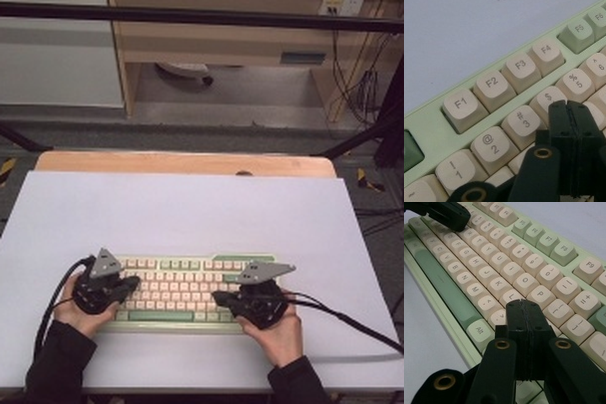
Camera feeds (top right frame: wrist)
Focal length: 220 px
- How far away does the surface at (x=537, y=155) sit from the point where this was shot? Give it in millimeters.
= 67
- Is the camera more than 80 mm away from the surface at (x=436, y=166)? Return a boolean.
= true
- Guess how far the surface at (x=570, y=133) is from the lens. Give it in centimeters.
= 7
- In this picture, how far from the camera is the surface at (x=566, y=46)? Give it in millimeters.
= 138
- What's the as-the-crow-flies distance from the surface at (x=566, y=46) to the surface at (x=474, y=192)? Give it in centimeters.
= 11
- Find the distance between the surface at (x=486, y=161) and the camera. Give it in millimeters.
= 100
